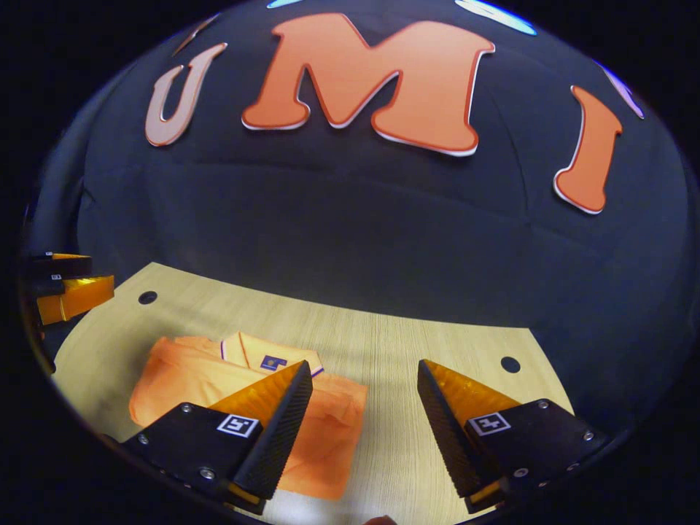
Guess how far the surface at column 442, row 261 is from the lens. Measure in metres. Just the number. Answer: 0.372
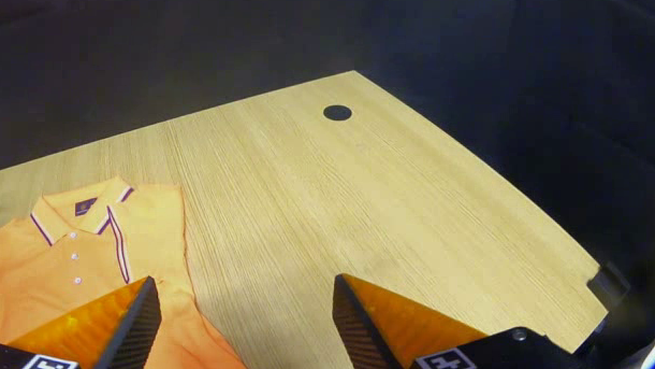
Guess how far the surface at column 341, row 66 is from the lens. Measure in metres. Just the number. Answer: 0.668
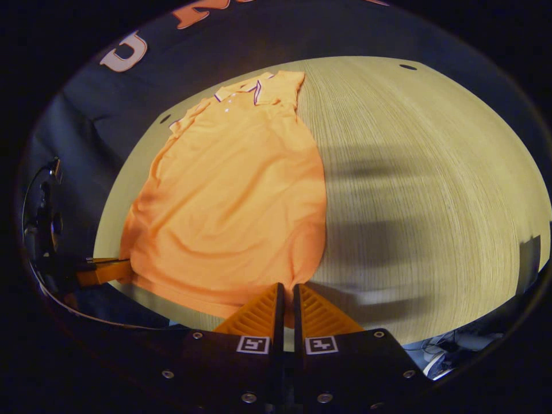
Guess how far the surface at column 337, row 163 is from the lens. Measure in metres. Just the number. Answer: 0.172
